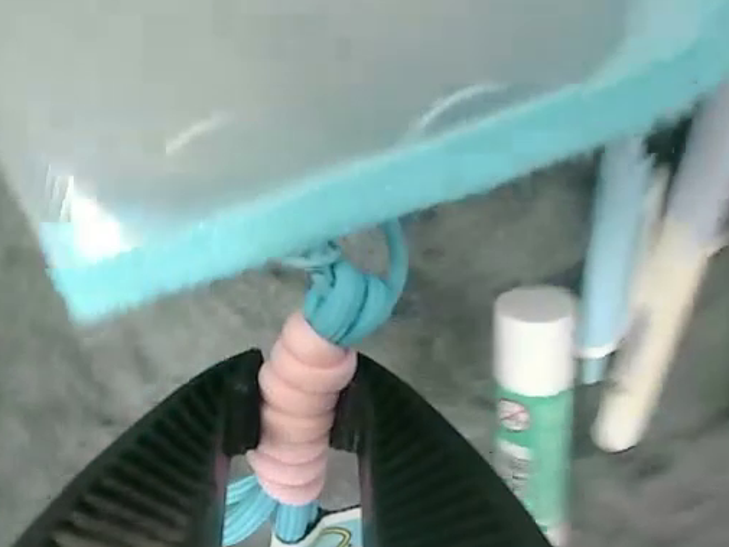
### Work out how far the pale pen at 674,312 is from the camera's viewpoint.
168 mm

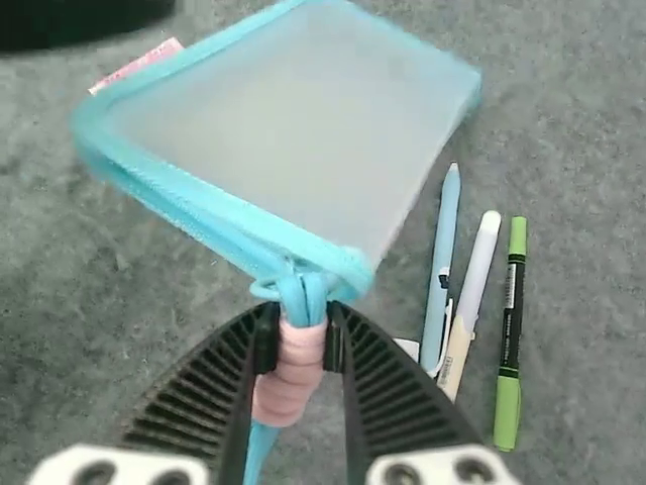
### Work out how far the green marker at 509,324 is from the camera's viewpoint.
274 mm

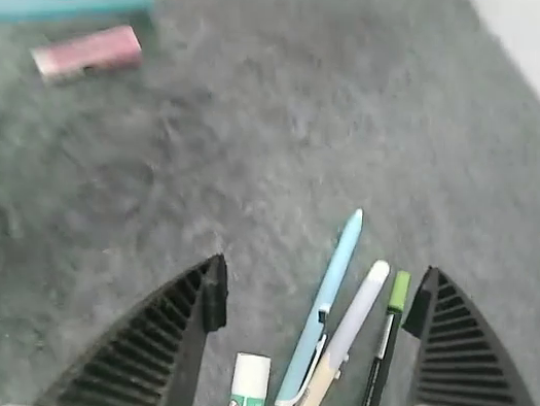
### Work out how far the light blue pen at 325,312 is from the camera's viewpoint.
292 mm

